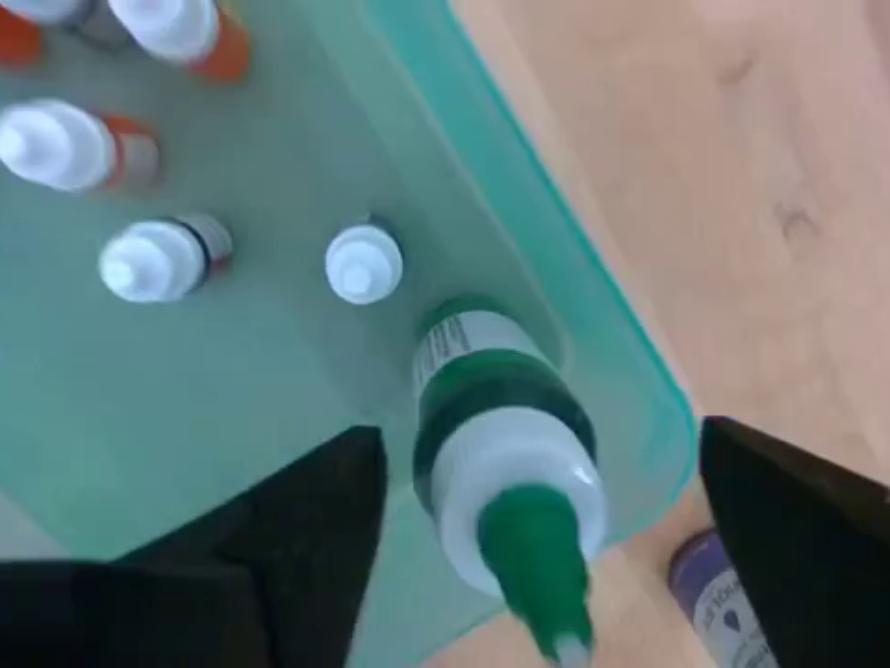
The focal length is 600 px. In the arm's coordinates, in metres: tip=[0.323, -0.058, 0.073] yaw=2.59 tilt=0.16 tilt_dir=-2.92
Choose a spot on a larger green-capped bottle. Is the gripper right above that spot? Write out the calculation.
Larger green-capped bottle: at (505, 436)
Going straight down, the gripper lands at: (546, 437)
Offset right in the image ≈ -0.009 m
Offset up in the image ≈ 0.007 m
Image right, in the arm's axes = (cos(yaw), sin(yaw)) = (cos(2.59), sin(2.59)) = (-0.852, 0.524)
Image up, in the arm's axes = (-sin(yaw), cos(yaw)) = (-0.524, -0.852)
Move = offset right × image right + offset up × image up = -0.009 × (-0.852, 0.524) + 0.007 × (-0.524, -0.852) = (0.004, -0.011) m
New position = tip + move = (0.323, -0.058) + (0.004, -0.011) = (0.327, -0.069) m
Length of the move = √(0.004² + (-0.011)²) = 0.012 m
Lined up (within 0.02 m)? 0.012 < 0.02, so yes
